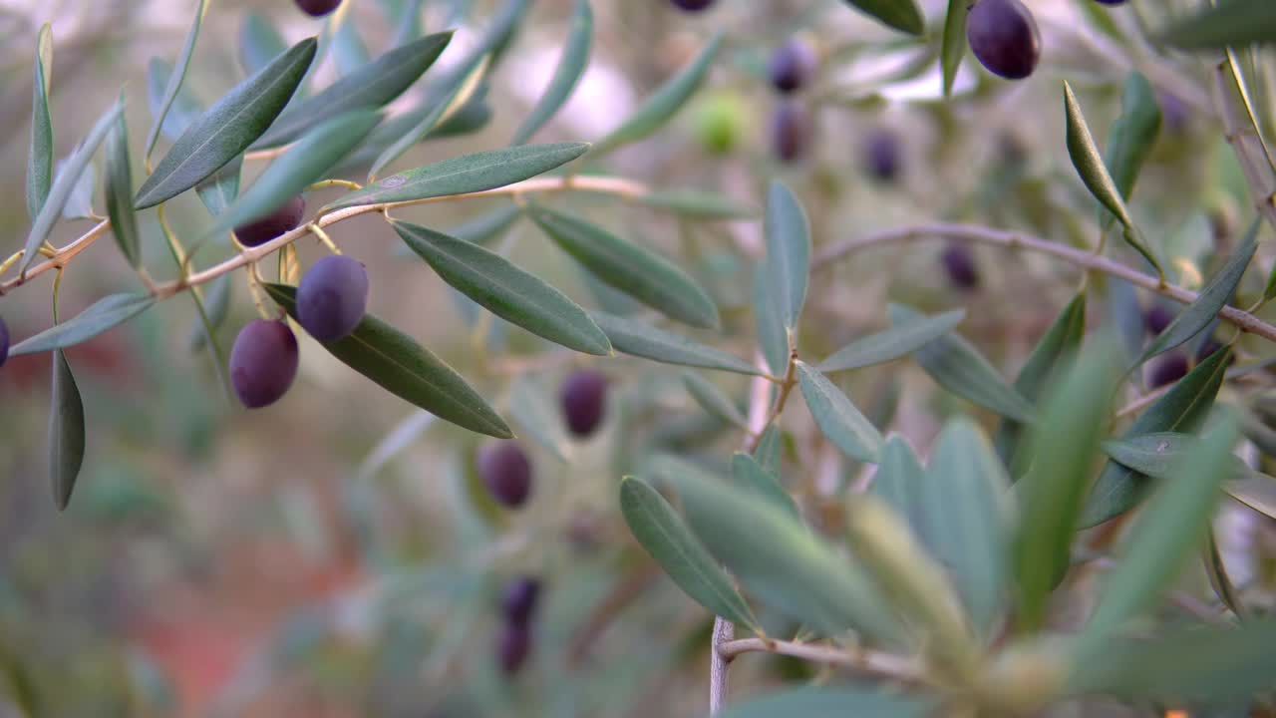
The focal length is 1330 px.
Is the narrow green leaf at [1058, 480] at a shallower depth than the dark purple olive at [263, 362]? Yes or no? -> yes
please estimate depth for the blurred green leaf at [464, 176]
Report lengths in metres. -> about 0.255 m
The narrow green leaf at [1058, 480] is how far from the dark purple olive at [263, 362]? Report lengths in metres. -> about 0.151 m
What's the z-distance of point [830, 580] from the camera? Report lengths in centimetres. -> about 18.0 cm
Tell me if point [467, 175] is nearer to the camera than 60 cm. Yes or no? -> yes
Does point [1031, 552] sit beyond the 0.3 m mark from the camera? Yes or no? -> no
